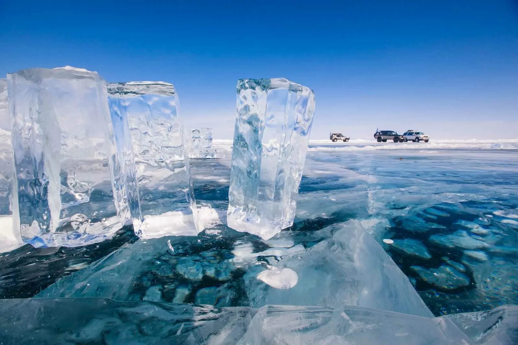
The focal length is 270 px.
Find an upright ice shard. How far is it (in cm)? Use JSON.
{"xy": [63, 157], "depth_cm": 107.8}
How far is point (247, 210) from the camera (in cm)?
131.9
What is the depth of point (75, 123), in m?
1.072
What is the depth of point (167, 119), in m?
1.155
